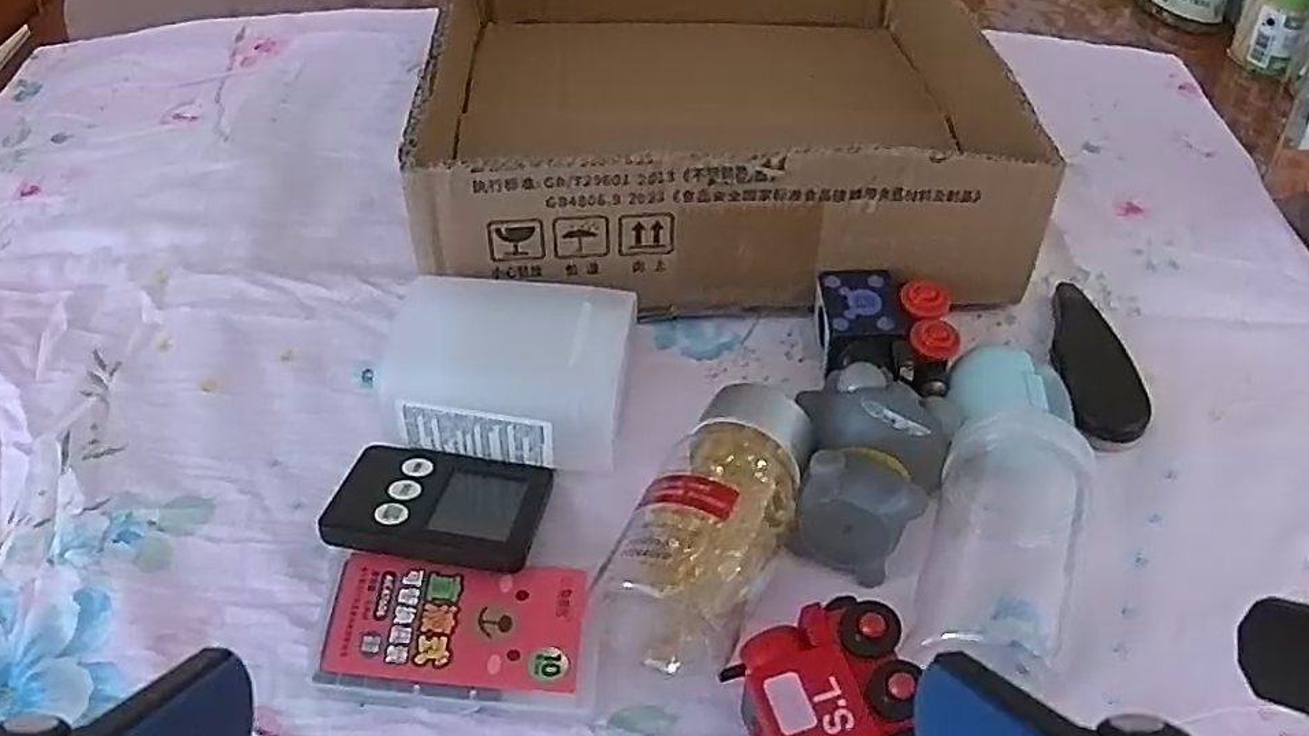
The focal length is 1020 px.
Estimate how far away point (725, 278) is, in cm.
39.0
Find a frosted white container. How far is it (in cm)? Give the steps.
Pixel: (495, 367)
Edge pixels: (385, 352), (623, 384)
Apparent span = sqrt((623 - 385)^2 + (384 - 352)^2) = 240 px
Real span: about 8.1 cm
Distance from the camera = focal length * real span / apparent span = 1020 * 8.1 / 240 = 34.4 cm
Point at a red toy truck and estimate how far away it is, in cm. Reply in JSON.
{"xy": [829, 699], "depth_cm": 27.0}
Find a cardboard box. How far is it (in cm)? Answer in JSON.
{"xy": [692, 119], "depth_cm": 48.1}
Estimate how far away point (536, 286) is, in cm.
36.3
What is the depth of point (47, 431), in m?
0.36
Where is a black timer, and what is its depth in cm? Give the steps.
Pixel: (442, 509)
Edge pixels: (335, 492), (538, 523)
Apparent span = sqrt((538 - 335)^2 + (523 - 492)^2) = 205 px
Real span: about 6.9 cm
Distance from the camera = focal length * real span / apparent span = 1020 * 6.9 / 205 = 34.3 cm
